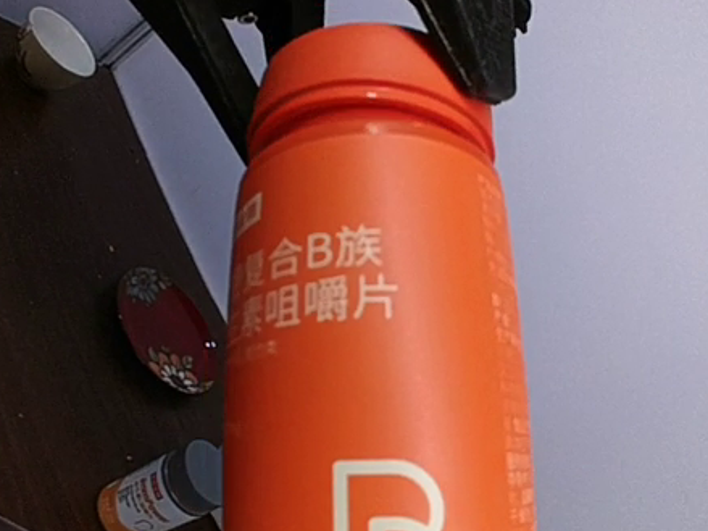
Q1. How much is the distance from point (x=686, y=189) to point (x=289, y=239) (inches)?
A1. 27.6 inches

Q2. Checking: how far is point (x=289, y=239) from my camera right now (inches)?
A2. 3.2 inches

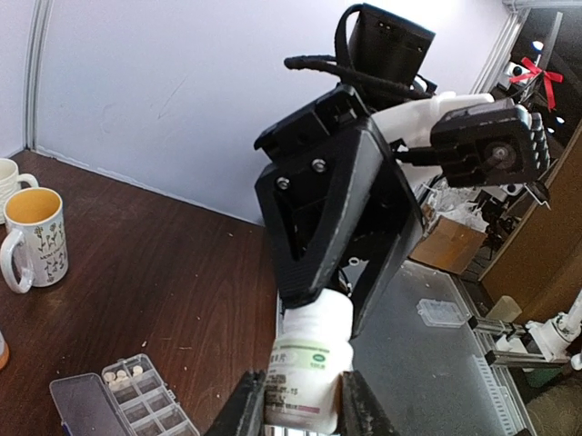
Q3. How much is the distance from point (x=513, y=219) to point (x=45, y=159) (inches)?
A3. 151.8 inches

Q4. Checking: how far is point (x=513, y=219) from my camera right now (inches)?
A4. 114.6 inches

